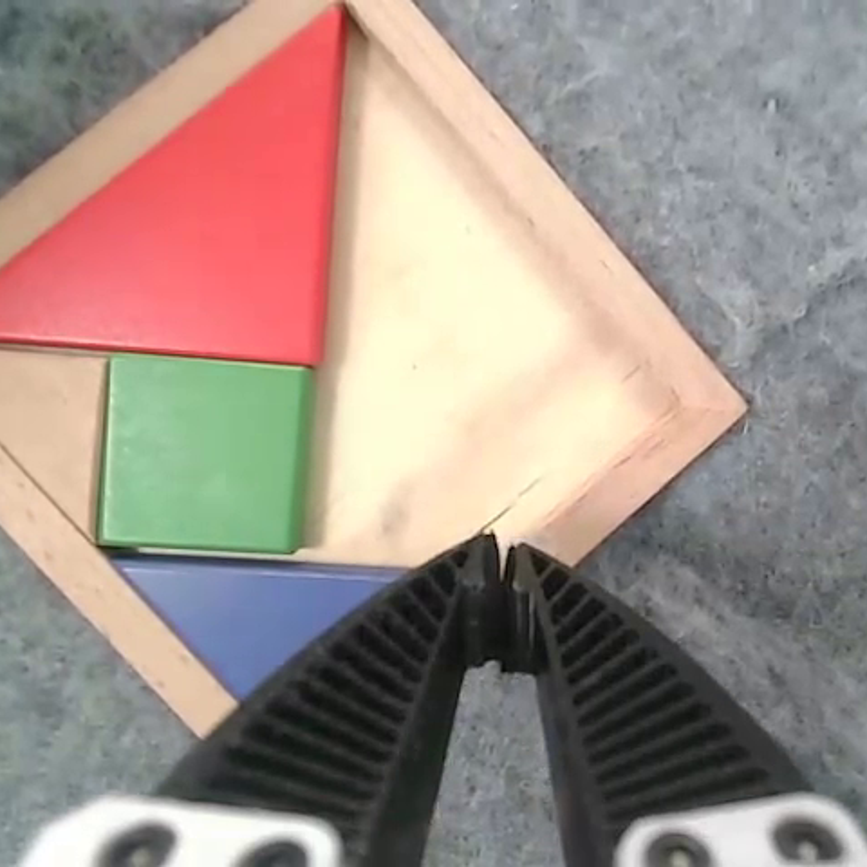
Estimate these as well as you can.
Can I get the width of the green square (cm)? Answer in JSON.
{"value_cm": 3.8}
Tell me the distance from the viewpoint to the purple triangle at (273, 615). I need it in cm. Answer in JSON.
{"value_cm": 15.9}
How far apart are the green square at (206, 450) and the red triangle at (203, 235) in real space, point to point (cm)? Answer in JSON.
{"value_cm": 4.1}
